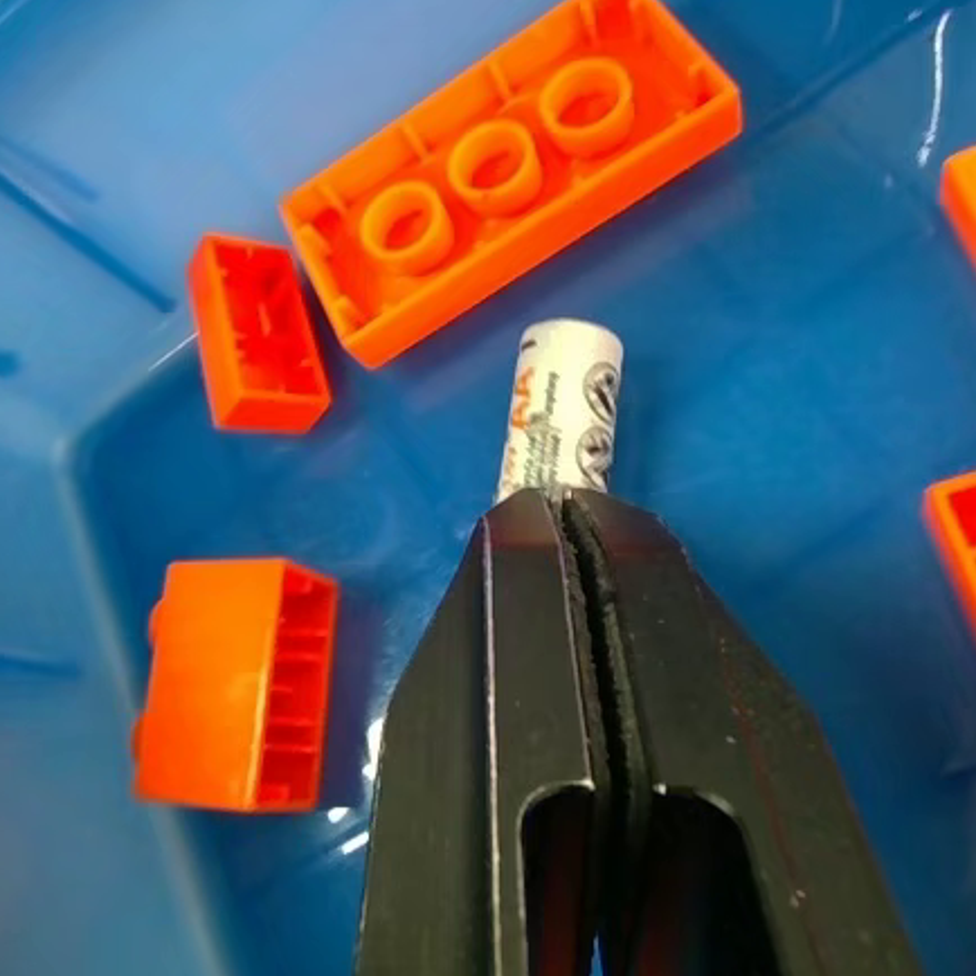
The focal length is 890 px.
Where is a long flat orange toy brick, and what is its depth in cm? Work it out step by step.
Position in the image: (511, 156)
Opposite edges: (322, 298), (692, 38)
Size in pixels = sqrt((692 - 322)^2 + (298 - 38)^2) = 452 px
True size ≈ 6.3 cm
Distance from the camera = focal length * true size / size in pixels = 890 * 6.3 / 452 = 12.4 cm
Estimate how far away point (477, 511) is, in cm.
12.7
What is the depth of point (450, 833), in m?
0.056
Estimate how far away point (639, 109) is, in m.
0.128
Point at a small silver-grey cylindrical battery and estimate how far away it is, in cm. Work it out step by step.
Position in the image: (561, 417)
Opposite edges: (511, 407), (615, 424)
Size in pixels = sqrt((615 - 511)^2 + (424 - 407)^2) = 105 px
True size ≈ 1.4 cm
Distance from the camera = focal length * true size / size in pixels = 890 * 1.4 / 105 = 11.9 cm
